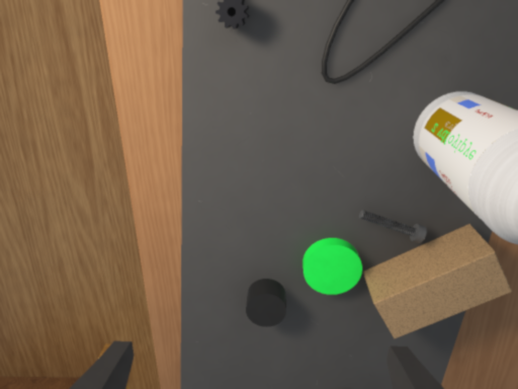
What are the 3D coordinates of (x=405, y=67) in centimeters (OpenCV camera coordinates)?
(11.0, -9.5, 31.7)

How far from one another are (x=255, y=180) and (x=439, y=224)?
164mm

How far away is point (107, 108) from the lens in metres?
1.166

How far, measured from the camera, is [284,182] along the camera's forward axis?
357 mm

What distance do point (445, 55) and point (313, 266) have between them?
198 mm

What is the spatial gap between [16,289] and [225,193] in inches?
53.35

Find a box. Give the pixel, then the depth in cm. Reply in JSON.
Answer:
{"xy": [436, 280], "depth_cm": 33.3}

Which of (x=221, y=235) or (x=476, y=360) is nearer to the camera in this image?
(x=221, y=235)

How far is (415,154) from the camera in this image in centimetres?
34.3

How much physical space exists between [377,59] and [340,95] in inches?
1.45

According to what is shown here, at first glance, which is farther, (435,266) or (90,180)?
(90,180)

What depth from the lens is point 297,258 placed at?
385 mm

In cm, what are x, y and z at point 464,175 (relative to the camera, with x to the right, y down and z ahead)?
(11.9, -1.1, 24.4)

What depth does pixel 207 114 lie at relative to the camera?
1.105 ft

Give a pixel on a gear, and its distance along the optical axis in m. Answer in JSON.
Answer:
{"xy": [232, 19], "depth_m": 0.289}

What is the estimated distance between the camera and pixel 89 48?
1.106 metres

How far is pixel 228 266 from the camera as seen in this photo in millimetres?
392

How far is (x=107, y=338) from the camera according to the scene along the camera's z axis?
1488 millimetres

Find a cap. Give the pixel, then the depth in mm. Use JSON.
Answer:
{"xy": [332, 266], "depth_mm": 372}

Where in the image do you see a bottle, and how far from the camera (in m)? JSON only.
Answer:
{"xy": [474, 155], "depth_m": 0.238}

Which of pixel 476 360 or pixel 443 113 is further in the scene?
pixel 476 360
